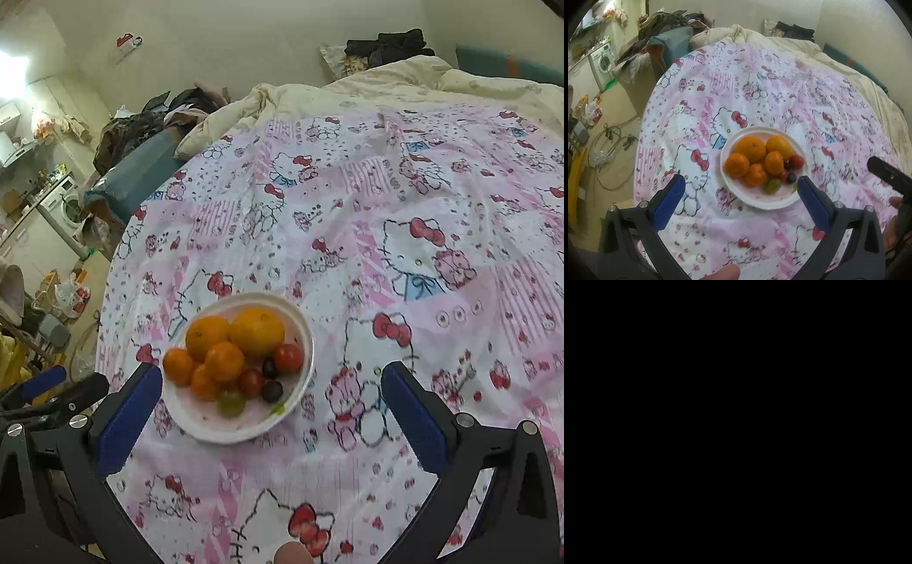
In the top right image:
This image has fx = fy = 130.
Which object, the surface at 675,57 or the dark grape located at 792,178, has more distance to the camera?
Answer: surface at 675,57
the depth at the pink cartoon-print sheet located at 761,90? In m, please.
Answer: 0.408
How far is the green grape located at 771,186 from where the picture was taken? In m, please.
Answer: 0.240
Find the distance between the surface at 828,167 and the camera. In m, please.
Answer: 0.275
